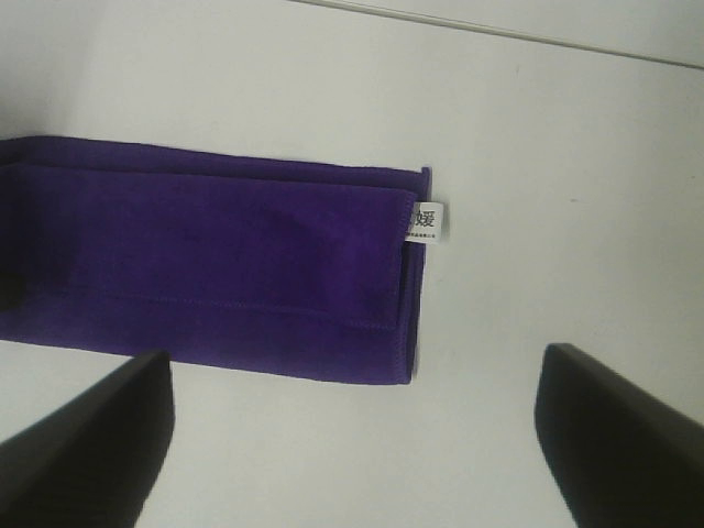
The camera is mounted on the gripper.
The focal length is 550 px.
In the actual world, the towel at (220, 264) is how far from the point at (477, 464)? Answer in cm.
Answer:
about 18.4 cm
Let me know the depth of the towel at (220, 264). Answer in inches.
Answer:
about 12.8 in
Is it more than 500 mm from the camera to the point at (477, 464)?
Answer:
no
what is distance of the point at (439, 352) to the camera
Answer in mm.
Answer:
about 309 mm
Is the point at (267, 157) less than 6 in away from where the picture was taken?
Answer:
no
